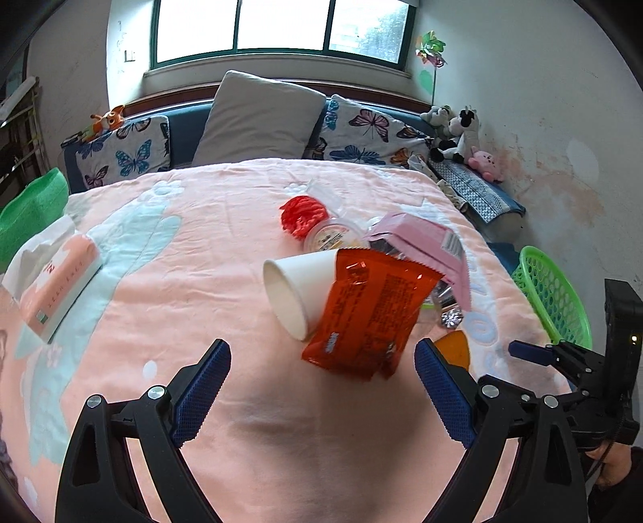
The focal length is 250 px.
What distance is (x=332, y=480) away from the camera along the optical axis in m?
0.140

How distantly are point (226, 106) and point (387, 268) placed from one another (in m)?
1.099

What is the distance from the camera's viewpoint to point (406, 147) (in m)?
1.077

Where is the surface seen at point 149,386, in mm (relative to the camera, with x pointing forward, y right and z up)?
(169, -156, -102)

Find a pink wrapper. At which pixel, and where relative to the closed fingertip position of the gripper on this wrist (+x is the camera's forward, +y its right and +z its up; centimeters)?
(425, 241), offset (8.3, 9.7, 6.5)

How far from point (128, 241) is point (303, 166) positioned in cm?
36.0

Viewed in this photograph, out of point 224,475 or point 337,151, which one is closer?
point 224,475

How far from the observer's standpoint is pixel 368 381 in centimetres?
20.4

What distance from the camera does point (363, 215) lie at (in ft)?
1.229

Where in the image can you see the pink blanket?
(120, 281)

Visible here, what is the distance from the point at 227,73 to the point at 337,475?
1356mm

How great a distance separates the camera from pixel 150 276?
25.3 cm

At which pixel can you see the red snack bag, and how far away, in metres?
(370, 314), 0.185 metres

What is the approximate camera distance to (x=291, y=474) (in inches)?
5.57

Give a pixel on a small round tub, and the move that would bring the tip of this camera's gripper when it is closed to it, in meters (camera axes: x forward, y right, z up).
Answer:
[333, 237], offset (0.131, 0.013, 0.073)

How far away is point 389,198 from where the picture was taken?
430 millimetres

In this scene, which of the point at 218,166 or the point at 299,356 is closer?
the point at 299,356

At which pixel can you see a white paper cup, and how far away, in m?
[293, 290], 0.189 m

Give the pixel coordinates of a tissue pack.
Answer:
[56, 277]

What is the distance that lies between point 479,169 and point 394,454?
4.281ft

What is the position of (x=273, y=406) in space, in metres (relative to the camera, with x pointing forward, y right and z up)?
(0.179, -0.039, -0.109)

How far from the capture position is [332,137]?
1.031m

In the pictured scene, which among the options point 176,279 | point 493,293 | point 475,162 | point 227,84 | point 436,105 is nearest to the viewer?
point 176,279
